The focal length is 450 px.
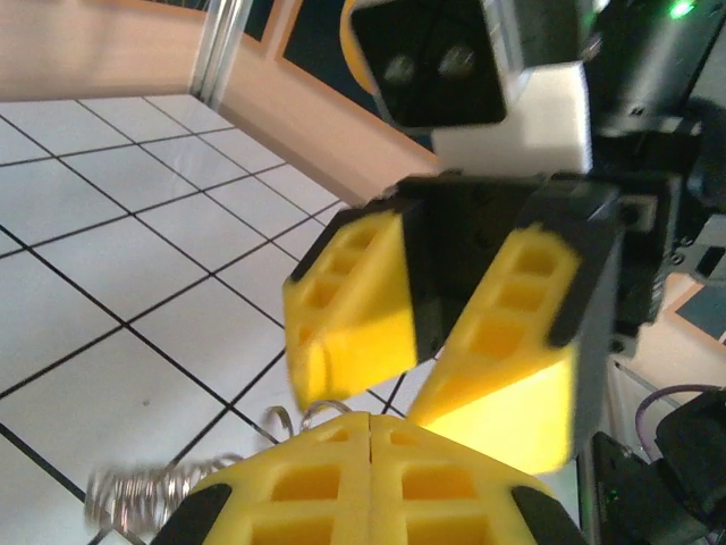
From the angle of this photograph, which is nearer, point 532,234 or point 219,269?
point 532,234

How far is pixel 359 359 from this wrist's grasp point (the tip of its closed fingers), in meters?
0.04

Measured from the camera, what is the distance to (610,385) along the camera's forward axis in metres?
0.62

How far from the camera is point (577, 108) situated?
0.13m

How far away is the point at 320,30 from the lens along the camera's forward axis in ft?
2.19

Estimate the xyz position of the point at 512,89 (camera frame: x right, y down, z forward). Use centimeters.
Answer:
(4.1, -5.0, 12.1)

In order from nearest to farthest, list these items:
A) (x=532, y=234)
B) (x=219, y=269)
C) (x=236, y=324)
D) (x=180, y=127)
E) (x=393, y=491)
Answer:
(x=393, y=491)
(x=532, y=234)
(x=236, y=324)
(x=219, y=269)
(x=180, y=127)

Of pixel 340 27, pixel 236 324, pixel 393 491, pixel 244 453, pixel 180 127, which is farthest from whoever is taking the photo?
pixel 340 27

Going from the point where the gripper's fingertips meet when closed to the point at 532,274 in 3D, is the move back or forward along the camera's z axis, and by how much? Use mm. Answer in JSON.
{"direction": "forward", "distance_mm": 21}

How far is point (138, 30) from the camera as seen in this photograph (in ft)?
1.94

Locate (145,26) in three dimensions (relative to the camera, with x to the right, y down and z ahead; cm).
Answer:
(-29.0, -33.4, 59.8)

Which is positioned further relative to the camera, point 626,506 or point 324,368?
point 626,506

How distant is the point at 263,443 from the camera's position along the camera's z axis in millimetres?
313

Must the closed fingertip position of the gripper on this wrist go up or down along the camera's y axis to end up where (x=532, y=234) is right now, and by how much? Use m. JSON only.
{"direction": "up", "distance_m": 0.045}

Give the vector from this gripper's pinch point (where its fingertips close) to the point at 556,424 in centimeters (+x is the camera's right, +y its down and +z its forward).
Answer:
(4.1, -0.2, 0.4)

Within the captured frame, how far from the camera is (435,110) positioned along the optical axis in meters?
0.13

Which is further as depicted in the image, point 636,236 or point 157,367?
point 157,367

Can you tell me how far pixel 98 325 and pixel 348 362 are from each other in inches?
10.61

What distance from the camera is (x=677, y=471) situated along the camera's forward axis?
1.205 feet

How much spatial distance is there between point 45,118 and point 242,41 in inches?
13.76

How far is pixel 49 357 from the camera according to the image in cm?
28.8

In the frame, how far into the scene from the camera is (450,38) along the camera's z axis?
0.11 meters

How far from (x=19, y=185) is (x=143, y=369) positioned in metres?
0.22

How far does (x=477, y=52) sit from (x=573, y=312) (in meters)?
0.07

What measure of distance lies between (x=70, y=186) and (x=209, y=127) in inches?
10.50

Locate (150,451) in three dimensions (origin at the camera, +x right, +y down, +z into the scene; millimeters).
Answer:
(-129, 108, 274)

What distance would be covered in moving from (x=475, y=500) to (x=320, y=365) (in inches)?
2.49
